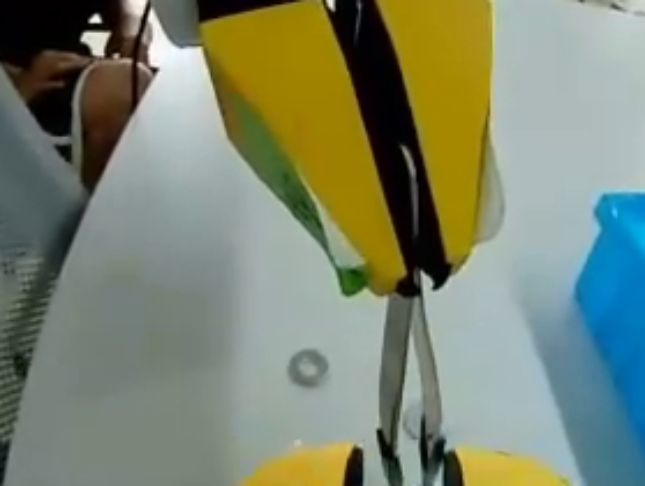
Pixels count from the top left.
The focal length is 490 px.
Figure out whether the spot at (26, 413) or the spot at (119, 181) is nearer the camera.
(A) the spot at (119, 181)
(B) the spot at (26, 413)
B
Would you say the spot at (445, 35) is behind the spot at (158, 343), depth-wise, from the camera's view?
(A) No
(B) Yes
A
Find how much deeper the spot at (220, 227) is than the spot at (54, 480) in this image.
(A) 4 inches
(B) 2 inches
A
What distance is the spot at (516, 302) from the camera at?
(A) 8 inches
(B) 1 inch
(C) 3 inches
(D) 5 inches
A
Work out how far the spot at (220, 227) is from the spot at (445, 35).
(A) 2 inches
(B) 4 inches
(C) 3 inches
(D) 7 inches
D
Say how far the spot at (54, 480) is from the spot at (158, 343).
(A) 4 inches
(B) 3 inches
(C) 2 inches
B
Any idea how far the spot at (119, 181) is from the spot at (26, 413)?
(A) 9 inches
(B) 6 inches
B
